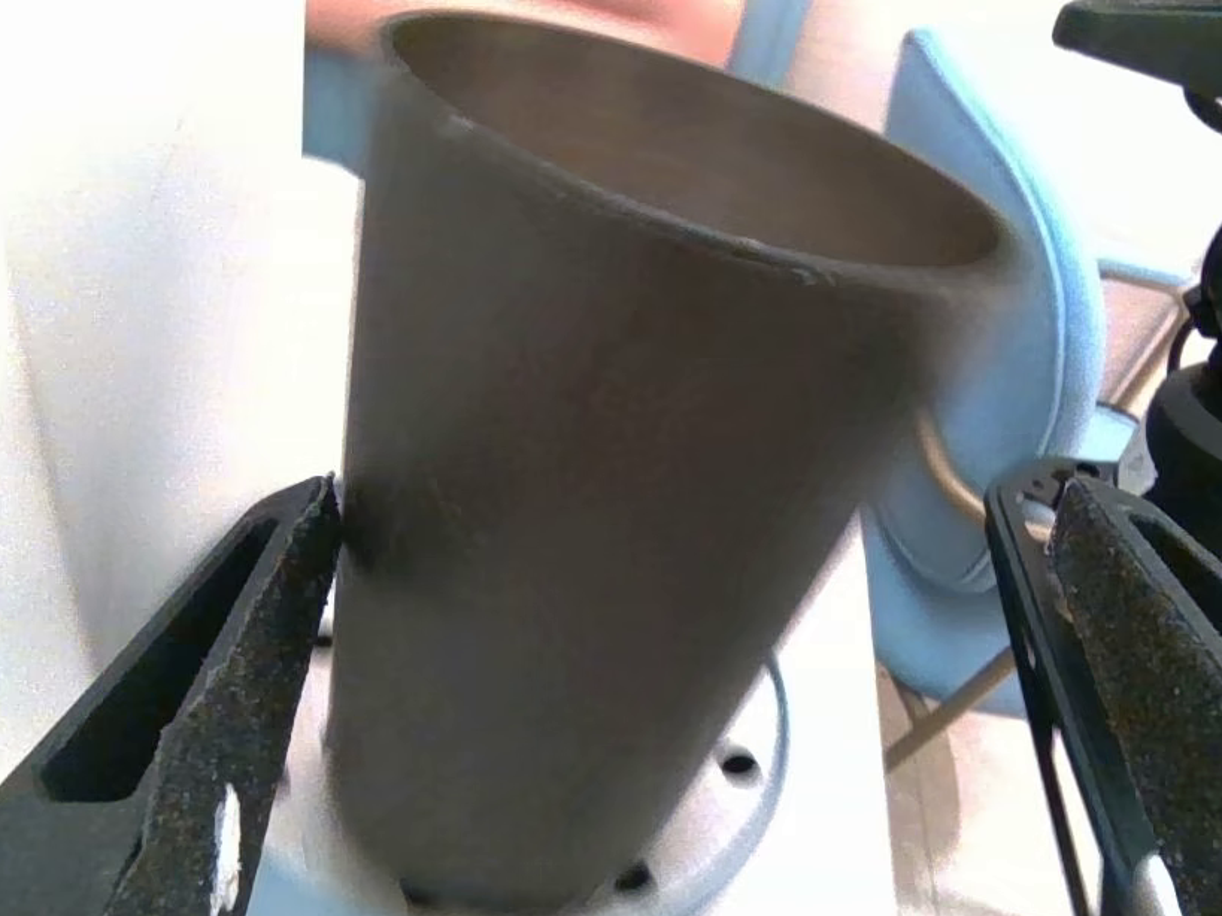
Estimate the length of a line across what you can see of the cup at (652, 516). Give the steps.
Physical span ≈ 13.0 cm
Edge pixels: (605, 886), (710, 68)
Span in pixels = √((710 - 605)² + (886 - 68)²) = 825 px
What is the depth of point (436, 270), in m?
0.103
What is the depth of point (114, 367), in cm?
14.6
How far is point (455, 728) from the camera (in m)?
0.138
